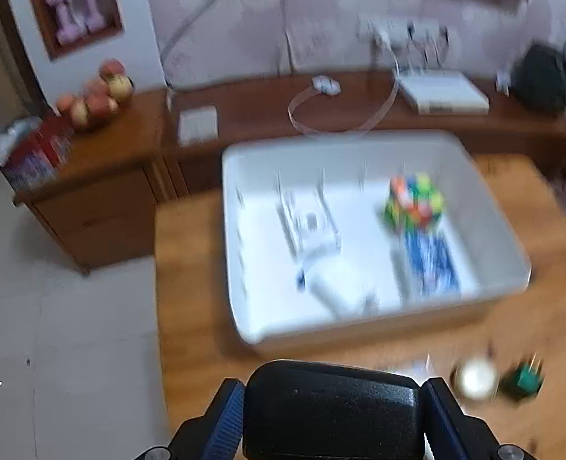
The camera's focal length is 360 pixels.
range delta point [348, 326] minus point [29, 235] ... -105.9 centimeters
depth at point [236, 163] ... 43.0 centimeters
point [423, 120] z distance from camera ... 108.5 centimeters
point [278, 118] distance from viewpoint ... 109.2 centimeters
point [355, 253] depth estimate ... 42.5 centimeters
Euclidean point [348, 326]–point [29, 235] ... 163.7 centimeters
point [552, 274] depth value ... 39.5 centimeters
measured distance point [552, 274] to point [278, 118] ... 89.8 centimeters
